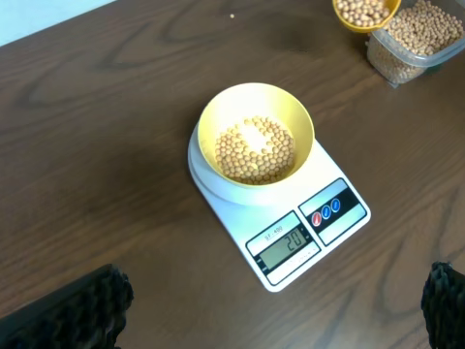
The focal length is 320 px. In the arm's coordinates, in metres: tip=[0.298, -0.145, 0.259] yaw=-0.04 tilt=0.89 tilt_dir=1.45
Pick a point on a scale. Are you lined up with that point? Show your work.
Scale: at (289, 226)
Going straight down, the gripper lands at: (252, 308)
Offset right in the image ≈ 0.037 m
Offset up in the image ≈ 0.085 m
Image right, in the arm's axes = (cos(yaw), sin(yaw)) = (cos(-0.04), sin(-0.04)) = (0.999, -0.040)
Image up, in the arm's axes = (-sin(yaw), cos(yaw)) = (0.040, 0.999)
Move = offset right · image right + offset up · image up = 0.037 · (0.999, -0.040) + 0.085 · (0.040, 0.999) = (0.040, 0.083) m
New position = tip + move = (0.298, -0.145) + (0.040, 0.083) = (0.338, -0.062) m
Distance to move = √(0.040² + 0.083²) = 0.092 m
Lined up (within 0.02 m)? 0.092 ≥ 0.02, so no
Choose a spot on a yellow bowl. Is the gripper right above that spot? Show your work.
Yellow bowl: at (252, 100)
Going straight down, the gripper lands at: (252, 308)
Offset right in the image ≈ -0.013 m
Offset up in the image ≈ 0.216 m
Image right, in the arm's axes = (cos(yaw), sin(yaw)) = (cos(-0.04), sin(-0.04)) = (0.999, -0.040)
Image up, in the arm's axes = (-sin(yaw), cos(yaw)) = (0.040, 0.999)
Move = offset right · image right + offset up · image up = -0.013 · (0.999, -0.040) + 0.216 · (0.040, 0.999) = (-0.004, 0.216) m
New position = tip + move = (0.298, -0.145) + (-0.004, 0.216) = (0.294, 0.071) m
Distance to move = √((-0.004)² + 0.216²) = 0.216 m
Lined up (within 0.02 m)? 0.216 ≥ 0.02, so no
